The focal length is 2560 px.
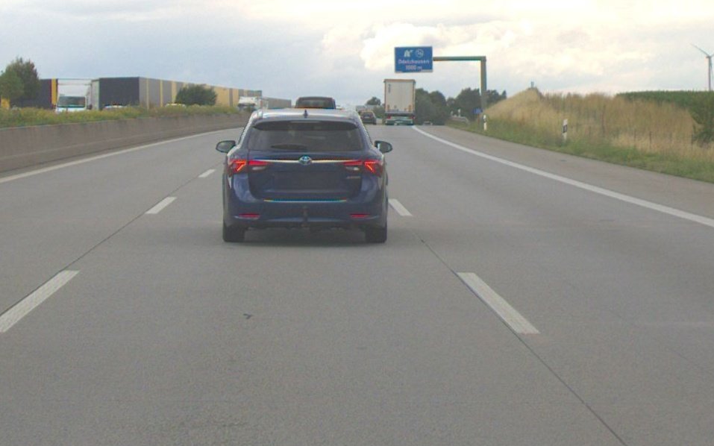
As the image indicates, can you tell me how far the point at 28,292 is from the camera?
20047mm

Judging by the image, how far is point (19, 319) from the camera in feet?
57.0

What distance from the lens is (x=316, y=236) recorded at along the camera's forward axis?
28.2m

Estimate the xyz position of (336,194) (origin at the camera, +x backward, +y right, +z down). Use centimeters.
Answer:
(-2491, -20, -28)

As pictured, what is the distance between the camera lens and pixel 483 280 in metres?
21.8

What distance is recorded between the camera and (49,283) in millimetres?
20941

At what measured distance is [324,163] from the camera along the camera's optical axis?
2513 centimetres

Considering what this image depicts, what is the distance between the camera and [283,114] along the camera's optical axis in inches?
1012

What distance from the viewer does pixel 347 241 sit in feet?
90.8

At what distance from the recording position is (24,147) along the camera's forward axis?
55.5 meters
